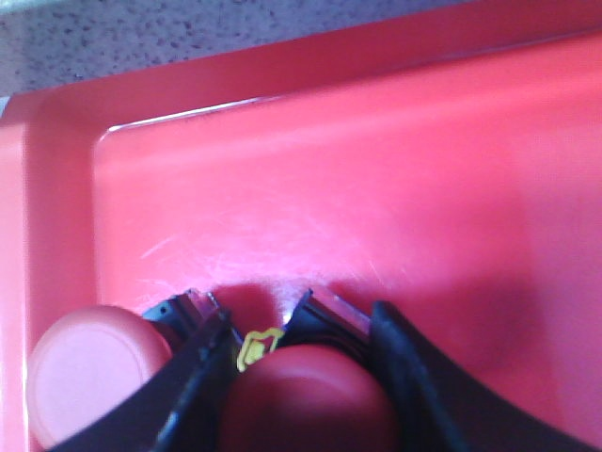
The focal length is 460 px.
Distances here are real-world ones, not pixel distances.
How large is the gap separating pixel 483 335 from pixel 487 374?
0.044 ft

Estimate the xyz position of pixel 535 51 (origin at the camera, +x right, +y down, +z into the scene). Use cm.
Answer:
(9.1, -6.5, 18.3)

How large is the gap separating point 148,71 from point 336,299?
109mm

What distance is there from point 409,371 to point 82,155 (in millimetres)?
177

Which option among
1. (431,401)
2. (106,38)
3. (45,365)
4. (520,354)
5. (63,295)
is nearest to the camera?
(431,401)

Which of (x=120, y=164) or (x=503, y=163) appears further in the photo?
(x=120, y=164)

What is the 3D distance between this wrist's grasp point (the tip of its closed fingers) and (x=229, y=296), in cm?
7.6

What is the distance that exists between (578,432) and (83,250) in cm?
20.0

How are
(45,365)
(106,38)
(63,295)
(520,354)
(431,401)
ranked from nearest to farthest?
(431,401)
(45,365)
(106,38)
(520,354)
(63,295)

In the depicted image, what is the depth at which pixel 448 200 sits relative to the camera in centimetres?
17.9

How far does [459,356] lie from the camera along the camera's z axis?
0.17 m

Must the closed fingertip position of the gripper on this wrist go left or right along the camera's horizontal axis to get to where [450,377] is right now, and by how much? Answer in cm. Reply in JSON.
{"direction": "right", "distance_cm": 2.5}

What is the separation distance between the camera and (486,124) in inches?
7.13

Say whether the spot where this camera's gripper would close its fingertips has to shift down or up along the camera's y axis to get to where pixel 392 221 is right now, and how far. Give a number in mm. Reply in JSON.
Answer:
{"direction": "up", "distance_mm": 30}

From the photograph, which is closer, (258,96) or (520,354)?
(520,354)

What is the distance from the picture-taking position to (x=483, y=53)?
0.607ft

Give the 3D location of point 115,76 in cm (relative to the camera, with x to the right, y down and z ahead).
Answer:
(-7.2, -5.3, 17.6)

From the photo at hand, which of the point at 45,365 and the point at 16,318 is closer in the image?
the point at 45,365

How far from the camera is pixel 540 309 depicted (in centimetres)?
16.7

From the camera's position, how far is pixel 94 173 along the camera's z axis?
0.672 feet

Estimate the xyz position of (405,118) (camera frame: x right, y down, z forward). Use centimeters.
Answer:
(4.1, -4.0, 18.7)

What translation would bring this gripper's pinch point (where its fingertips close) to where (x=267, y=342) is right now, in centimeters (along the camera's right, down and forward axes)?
(-1.5, 1.6, 5.9)

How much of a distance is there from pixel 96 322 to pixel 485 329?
130 millimetres

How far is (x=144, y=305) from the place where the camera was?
0.629 feet

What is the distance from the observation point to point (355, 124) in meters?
0.19

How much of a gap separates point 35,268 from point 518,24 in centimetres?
20.6

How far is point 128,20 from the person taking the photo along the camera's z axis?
0.14 metres
